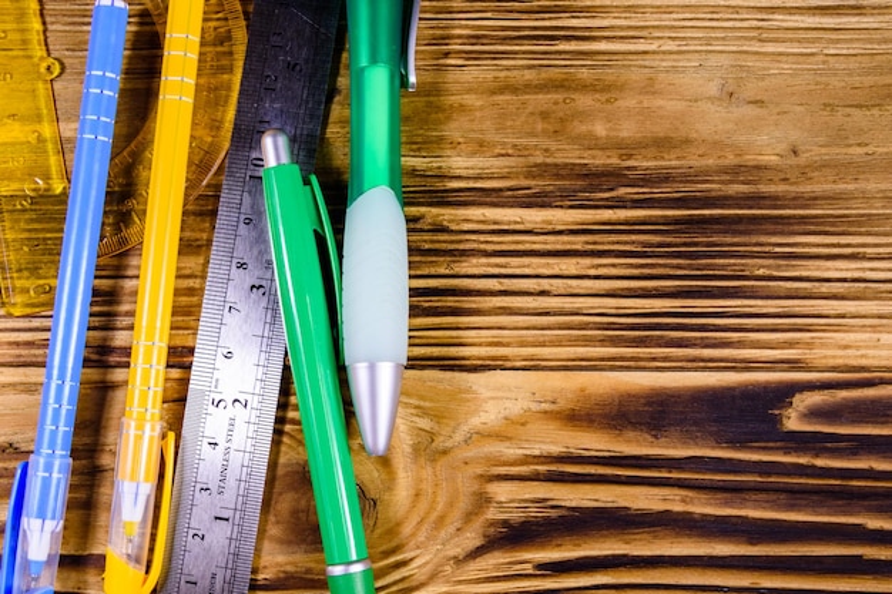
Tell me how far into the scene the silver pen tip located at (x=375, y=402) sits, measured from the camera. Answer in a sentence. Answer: From where the picture was taken, the silver pen tip located at (x=375, y=402) is about 316 mm away.
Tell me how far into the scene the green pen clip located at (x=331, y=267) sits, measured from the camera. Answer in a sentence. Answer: From where the picture was taken, the green pen clip located at (x=331, y=267) is about 327 mm away.
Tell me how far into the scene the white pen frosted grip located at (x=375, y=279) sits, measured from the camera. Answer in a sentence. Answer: From where the picture was taken, the white pen frosted grip located at (x=375, y=279) is about 315 mm away.
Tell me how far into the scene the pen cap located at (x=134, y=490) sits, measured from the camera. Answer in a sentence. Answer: From where the picture was taken, the pen cap located at (x=134, y=490) is about 321 mm away.
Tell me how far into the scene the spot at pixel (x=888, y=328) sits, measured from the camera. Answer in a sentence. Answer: From where the picture was taken, the spot at pixel (x=888, y=328) is about 335 mm away.
